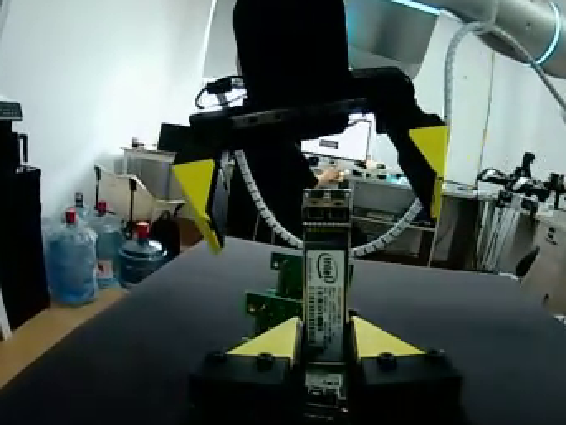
Between the module located at (325,257) and the point at (71,324), the nearer to the camera turns out to be the module located at (325,257).
The z-distance from the camera to the point at (90,12) is 1.81 m.
In camera coordinates, the point at (485,255) has a depth of 2.30 m.
Straight-line distance, the point at (143,28) to the module located at (325,257): 3.05 m.
Seen from the camera, the point at (290,108) lies further off than the point at (323,315) by about 0.10 m.
Of the point at (57,156) and the point at (143,28), the one in front from the camera's view is the point at (57,156).
